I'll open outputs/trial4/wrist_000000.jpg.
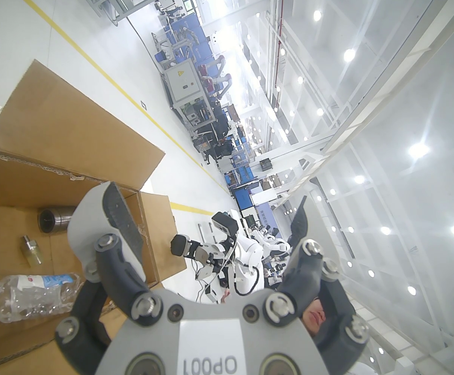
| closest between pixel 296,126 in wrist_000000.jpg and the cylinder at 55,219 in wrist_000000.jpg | the cylinder at 55,219 in wrist_000000.jpg |
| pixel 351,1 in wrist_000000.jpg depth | 3.78 metres |
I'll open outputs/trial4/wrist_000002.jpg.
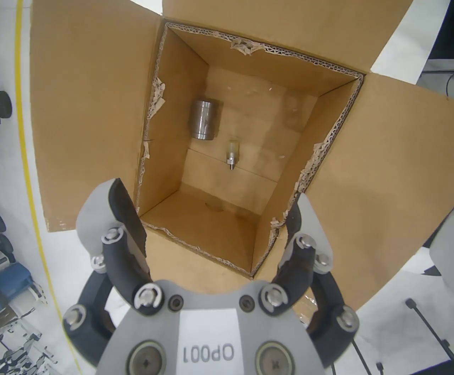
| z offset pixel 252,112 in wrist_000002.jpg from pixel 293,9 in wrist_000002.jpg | 0.19 metres |
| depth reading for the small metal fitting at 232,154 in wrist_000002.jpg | 0.36 metres |
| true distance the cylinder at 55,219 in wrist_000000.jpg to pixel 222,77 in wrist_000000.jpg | 5.03 metres |
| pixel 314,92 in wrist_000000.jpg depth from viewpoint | 6.38 metres |
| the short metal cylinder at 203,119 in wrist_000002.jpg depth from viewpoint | 0.32 metres |
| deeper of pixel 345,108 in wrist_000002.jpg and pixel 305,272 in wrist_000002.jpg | pixel 345,108 in wrist_000002.jpg |
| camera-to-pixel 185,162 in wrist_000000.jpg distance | 3.70 metres |
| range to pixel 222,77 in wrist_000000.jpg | 4.49 metres |
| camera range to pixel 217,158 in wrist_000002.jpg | 0.39 metres |
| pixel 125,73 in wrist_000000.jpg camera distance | 2.40 metres |
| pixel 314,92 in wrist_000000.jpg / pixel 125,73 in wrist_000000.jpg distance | 6.27 metres |
